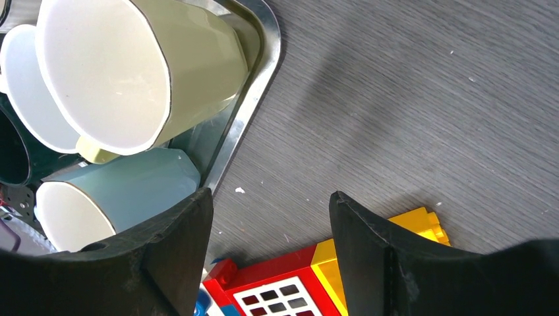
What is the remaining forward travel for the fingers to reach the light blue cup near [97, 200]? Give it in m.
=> 0.016 m
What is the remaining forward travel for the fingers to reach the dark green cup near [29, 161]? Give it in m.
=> 0.071 m
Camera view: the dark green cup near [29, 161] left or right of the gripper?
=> Left
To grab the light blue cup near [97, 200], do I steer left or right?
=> Left
